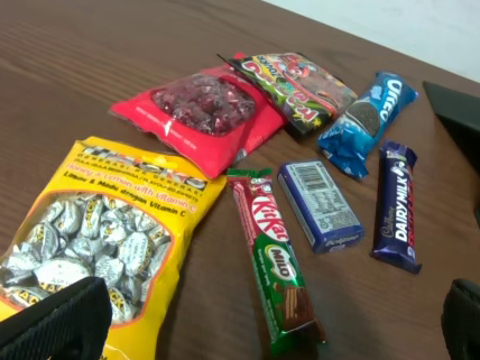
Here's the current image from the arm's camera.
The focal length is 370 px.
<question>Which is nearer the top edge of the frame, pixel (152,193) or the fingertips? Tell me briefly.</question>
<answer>Pixel (152,193) is nearer the top of the frame than the fingertips.</answer>
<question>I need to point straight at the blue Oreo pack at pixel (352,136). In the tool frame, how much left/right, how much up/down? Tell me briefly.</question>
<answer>Shift 0.069 meters to the right and 0.043 meters down.</answer>
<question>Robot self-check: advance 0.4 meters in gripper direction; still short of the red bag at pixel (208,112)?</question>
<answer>no</answer>
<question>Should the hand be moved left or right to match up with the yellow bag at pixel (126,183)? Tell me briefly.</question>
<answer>I'd say left.</answer>
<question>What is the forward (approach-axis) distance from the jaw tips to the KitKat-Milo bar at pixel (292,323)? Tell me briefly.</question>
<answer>The KitKat-Milo bar: 0.081 meters.</answer>
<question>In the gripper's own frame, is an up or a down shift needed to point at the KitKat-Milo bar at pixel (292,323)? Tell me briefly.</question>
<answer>Go down.</answer>
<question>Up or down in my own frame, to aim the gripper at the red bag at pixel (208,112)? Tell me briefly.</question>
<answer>It's down in the gripper's frame.</answer>
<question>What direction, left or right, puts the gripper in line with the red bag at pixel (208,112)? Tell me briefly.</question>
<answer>Easy: left.</answer>
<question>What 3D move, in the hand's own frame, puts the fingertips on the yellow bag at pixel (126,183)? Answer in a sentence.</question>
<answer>The gripper should go 0.098 meters to the left, 0.043 meters down and 0.142 meters forward.</answer>
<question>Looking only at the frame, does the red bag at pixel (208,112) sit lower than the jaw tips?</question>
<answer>No.</answer>
